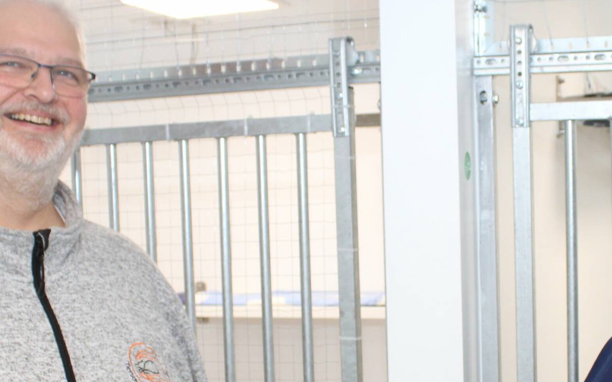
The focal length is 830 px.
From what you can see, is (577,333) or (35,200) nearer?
(35,200)

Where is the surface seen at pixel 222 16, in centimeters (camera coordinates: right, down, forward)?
(-51, -106, 510)

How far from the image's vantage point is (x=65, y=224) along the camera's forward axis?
1.67 m

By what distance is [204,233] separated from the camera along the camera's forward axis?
5.66 metres

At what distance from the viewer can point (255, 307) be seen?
4323 mm

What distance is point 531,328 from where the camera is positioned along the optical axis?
2.16 metres

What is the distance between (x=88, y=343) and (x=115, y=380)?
80 mm

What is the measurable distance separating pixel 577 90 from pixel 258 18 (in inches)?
81.6

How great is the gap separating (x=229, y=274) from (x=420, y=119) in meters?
0.72

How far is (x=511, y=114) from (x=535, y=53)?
173 millimetres

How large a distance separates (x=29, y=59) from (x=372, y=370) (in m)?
3.44

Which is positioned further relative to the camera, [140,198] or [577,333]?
[140,198]

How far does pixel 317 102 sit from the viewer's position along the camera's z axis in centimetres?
516

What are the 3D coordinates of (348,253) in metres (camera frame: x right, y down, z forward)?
(0.12, 0.17, 2.28)

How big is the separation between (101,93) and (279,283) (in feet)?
10.1

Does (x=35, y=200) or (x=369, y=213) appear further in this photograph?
(x=369, y=213)

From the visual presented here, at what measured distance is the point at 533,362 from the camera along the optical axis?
215 cm

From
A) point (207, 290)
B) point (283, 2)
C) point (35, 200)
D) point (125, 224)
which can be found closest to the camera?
point (35, 200)

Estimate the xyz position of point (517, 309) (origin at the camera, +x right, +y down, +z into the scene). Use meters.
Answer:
(0.56, 0.31, 2.18)

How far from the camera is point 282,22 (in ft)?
17.7

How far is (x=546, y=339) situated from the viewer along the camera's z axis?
408 cm

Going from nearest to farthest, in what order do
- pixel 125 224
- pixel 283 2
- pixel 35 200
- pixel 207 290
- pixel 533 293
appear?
pixel 35 200, pixel 533 293, pixel 283 2, pixel 207 290, pixel 125 224

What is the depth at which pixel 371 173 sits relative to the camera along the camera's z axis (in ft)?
16.2
